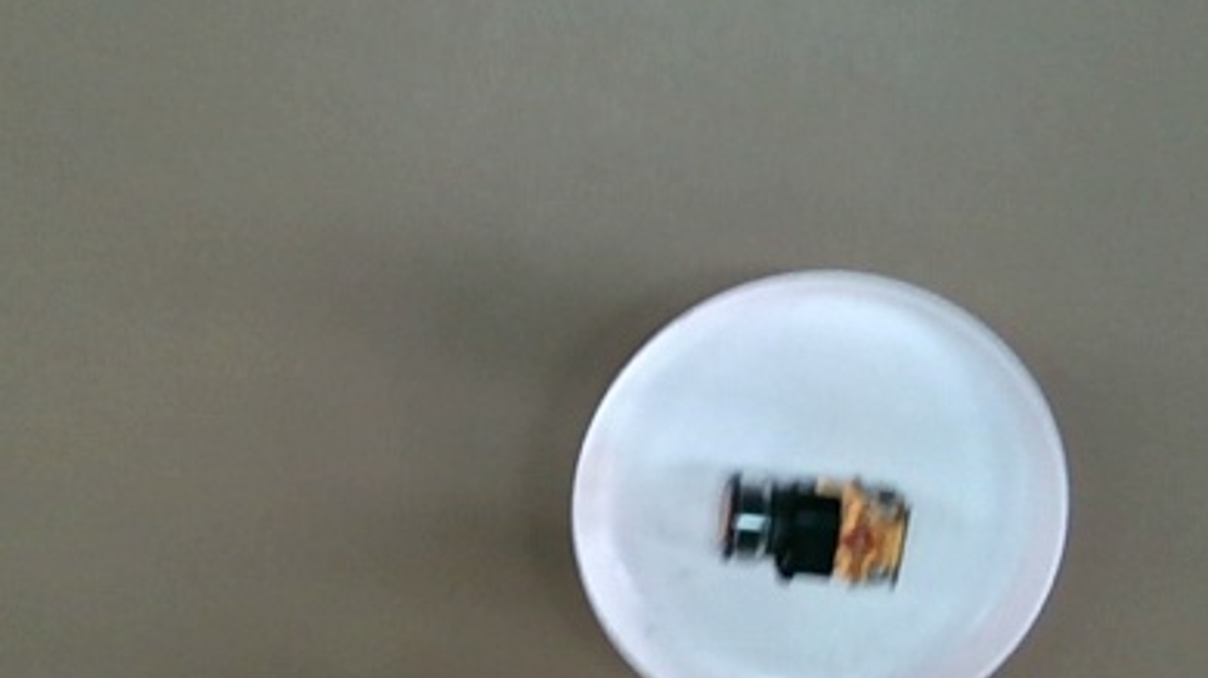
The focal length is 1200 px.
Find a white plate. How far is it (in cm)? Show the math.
Pixel: (809, 373)
Endpoints: (574, 507), (1067, 507)
Apparent size = 1067 - 574 = 493 px
Physical size ≈ 18.4 cm
Depth = focal length * physical size / apparent size = 1200 * 18.4 / 493 = 44.8 cm
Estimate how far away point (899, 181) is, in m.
0.44
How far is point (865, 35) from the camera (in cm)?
43.1
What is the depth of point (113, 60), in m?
0.46
